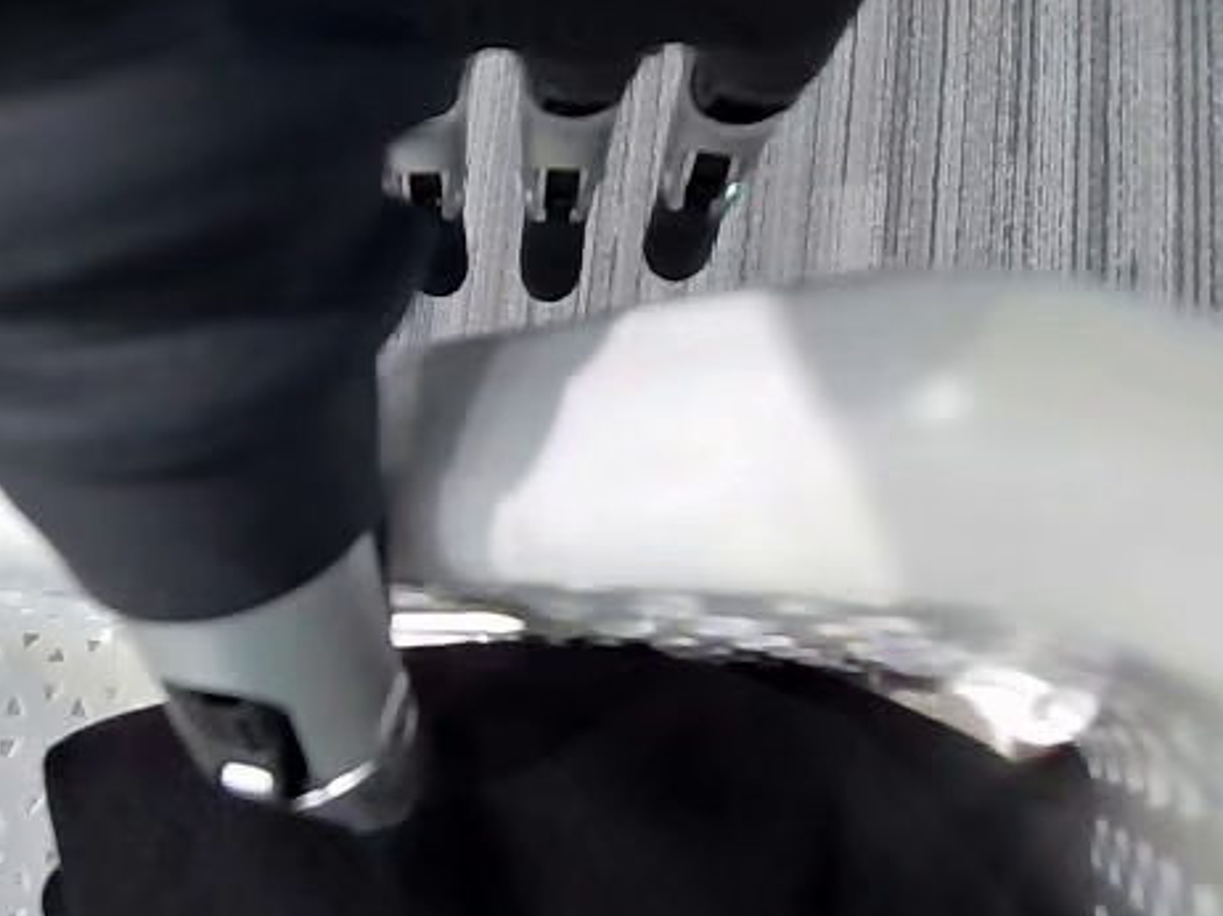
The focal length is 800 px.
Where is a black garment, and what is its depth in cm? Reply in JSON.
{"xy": [636, 851], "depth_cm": 12.2}
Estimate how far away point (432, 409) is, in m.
0.076
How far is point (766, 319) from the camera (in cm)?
6.6
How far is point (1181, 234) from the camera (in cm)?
47.7
